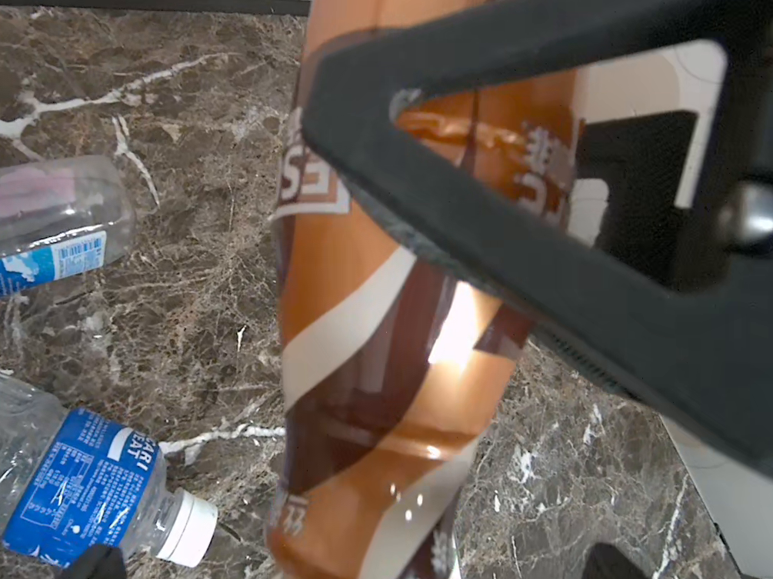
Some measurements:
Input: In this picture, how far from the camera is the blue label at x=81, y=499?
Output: ~22.8 centimeters
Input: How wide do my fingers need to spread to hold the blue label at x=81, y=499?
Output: ~4.5 centimeters
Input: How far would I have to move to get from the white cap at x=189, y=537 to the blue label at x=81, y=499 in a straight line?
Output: ~5.7 centimeters
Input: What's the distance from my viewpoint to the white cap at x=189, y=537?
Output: ~25.8 centimeters
